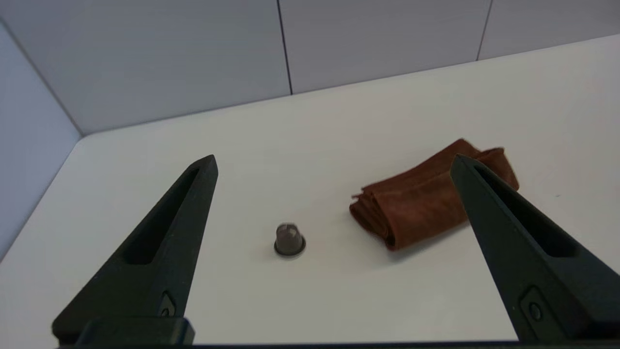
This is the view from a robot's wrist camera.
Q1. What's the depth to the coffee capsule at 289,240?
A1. Roughly 333 millimeters.

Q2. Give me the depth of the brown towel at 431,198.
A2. Around 338 millimeters.

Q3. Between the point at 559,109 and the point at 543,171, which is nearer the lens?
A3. The point at 543,171 is nearer the lens.

